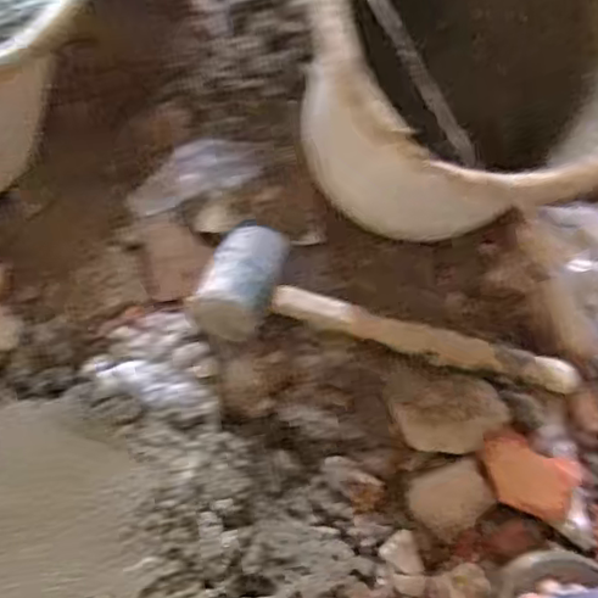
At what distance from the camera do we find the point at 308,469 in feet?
2.03

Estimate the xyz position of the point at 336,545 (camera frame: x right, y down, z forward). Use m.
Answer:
(0.031, 0.203, 0.583)

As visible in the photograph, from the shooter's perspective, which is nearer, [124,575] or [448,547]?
[124,575]

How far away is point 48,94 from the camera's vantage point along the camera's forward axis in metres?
0.66

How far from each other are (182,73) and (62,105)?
0.368 feet

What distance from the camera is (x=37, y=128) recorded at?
652mm

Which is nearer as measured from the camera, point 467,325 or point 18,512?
point 18,512

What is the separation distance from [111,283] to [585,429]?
0.43 metres

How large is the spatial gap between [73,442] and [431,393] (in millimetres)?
288

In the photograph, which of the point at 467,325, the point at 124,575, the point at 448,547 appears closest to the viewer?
the point at 124,575

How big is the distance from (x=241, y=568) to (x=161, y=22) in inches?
19.26

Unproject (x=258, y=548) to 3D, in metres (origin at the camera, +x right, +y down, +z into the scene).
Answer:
(-0.031, 0.194, 0.546)

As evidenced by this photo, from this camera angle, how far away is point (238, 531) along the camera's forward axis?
53.9 centimetres

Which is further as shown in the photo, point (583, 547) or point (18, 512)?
point (583, 547)

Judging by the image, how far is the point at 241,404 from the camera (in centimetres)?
60.1

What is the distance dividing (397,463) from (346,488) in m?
0.05

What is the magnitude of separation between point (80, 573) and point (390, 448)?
0.892 feet

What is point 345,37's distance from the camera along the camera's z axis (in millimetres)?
487

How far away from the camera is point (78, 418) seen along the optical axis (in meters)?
0.55

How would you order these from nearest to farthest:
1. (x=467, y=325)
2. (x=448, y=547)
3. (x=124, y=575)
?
(x=124, y=575)
(x=448, y=547)
(x=467, y=325)

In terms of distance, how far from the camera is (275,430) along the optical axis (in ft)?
1.97

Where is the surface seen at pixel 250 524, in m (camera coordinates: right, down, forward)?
(-0.038, 0.176, 0.551)

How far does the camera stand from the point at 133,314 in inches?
24.97
